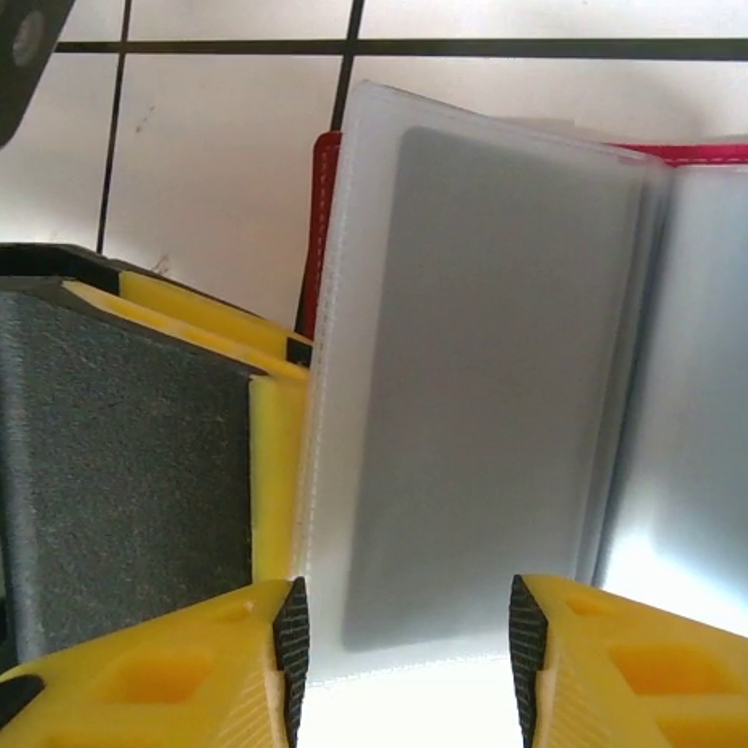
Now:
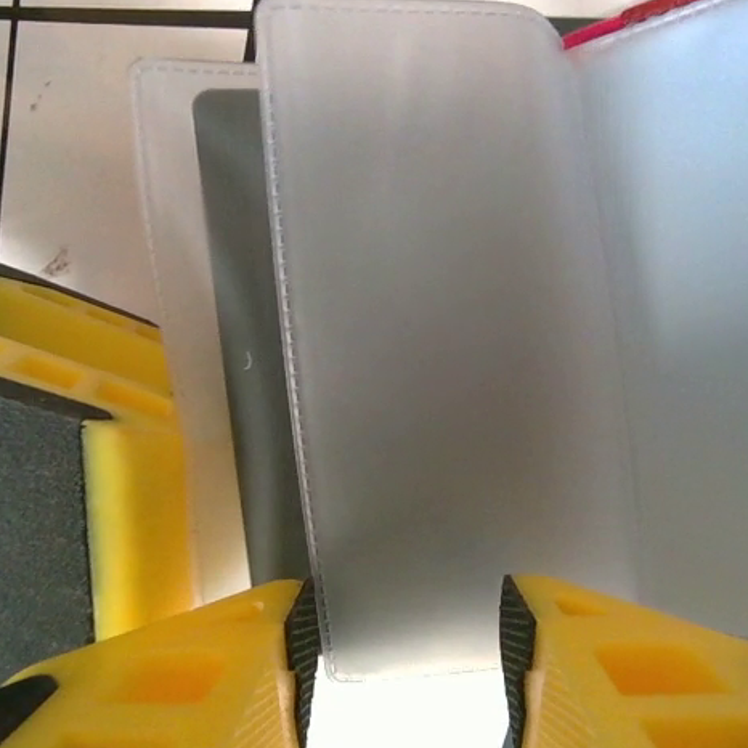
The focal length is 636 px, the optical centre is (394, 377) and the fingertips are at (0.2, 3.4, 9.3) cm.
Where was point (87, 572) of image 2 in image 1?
[248, 506]
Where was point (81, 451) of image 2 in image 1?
[247, 401]
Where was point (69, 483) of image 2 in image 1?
[237, 428]
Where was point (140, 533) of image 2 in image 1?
[289, 474]
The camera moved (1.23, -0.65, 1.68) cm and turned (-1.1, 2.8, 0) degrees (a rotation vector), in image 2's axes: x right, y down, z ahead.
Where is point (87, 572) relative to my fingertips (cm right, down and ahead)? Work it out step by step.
In image 1: (248, 506)
Lens distortion: small
With the camera's turn undone = (248, 506) rotated by (1.1, -2.8, 0) degrees = (215, 495)
Shift in x = 215 − 87 = 128 px
Pixels from centre = 215 − 394 = -179 px
Depth = (focal length × move right − pixels from centre × move ahead) / shift = (636 × 1.23 − (-179) × 1.68) / 128 = (782.28 − (-300.72)) / 128 = 1083 / 128 = 8.5 cm
Right of the camera = (x − centre x) × depth / focal length = (87 − 394) × 8.5 / 636 = -4.1 cm
Down from the camera = (y − centre y) × depth / focal length = (572 − 377) × 8.5 / 636 = 2.6 cm
From the fingertips = (right, down, depth) − fingertips = (-4.1, 2.6, 8.5) − (0.2, 3.4, 9.3) = (-4.3, -0.8, -0.8) cm
Between the fingers? maybe
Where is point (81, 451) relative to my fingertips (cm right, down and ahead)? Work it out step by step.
In image 1: (247, 401)
Lens distortion: small
With the camera's turn undone = (247, 401) rotated by (1.1, -2.8, 0) degrees = (214, 389)
Shift in x = 214 − 81 = 133 px
Pixels from centre = 214 − 394 = -180 px
Depth = (focal length × move right − pixels from centre × move ahead) / shift = (636 × 1.23 − (-180) × 1.68) / 133 = (782.28 − (-302.4)) / 133 = 1084.68 / 133 = 8.2 cm
Right of the camera = (x − centre x) × depth / focal length = (81 − 394) × 8.2 / 636 = -4.0 cm
Down from the camera = (y − centre y) × depth / focal length = (451 − 377) × 8.2 / 636 = 1.0 cm
From the fingertips = (right, down, depth) − fingertips = (-4.0, 1.0, 8.2) − (0.2, 3.4, 9.3) = (-4.2, -2.4, -1.1) cm
Between the fingers? no
